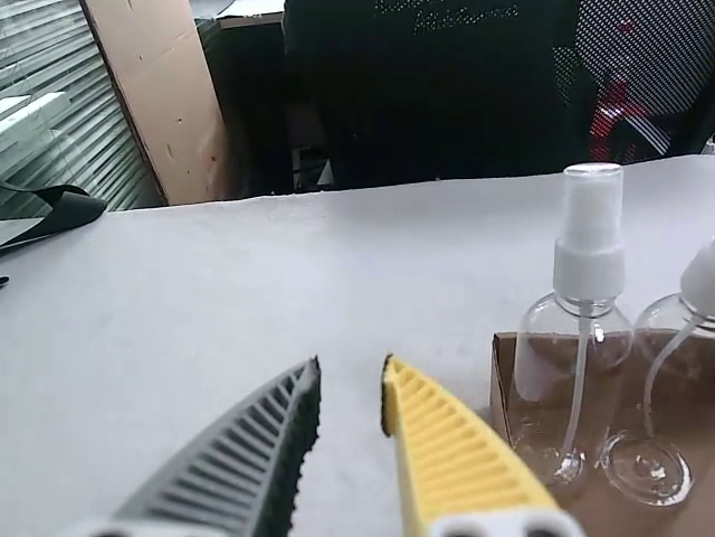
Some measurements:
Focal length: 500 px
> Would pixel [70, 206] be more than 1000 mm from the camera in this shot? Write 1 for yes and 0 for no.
0
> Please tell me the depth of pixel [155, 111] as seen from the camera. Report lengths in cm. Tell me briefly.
The distance between the lens and pixel [155, 111] is 102.6 cm.
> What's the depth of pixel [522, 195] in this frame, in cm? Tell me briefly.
From the viewpoint of this photo, pixel [522, 195] is 43.4 cm away.
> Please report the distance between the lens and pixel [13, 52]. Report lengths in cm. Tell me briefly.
The distance from the camera to pixel [13, 52] is 71.6 cm.
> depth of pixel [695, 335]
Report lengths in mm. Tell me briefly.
Pixel [695, 335] appears at a camera distance of 170 mm.
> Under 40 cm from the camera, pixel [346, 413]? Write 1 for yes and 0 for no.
1
